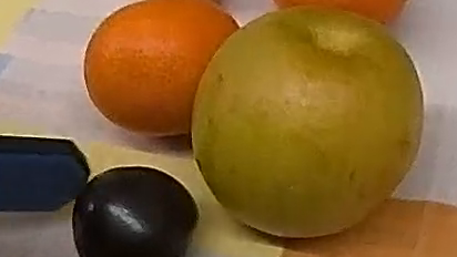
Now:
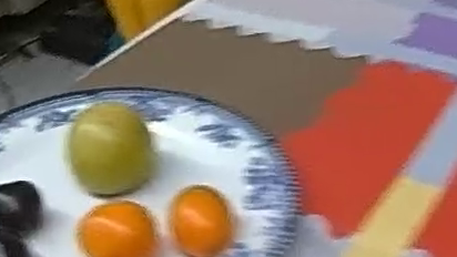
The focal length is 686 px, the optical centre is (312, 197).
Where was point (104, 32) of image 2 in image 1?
out of view
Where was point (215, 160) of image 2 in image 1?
out of view
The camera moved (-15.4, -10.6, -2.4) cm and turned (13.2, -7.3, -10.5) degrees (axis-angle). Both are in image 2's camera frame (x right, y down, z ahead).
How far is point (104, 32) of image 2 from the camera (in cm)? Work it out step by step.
Match in image 1: out of view, so can't triangulate
Depth by eye ≈ 192.8 cm
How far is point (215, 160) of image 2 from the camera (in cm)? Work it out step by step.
Match in image 1: out of view, so can't triangulate
Depth by eye ≈ 37.0 cm
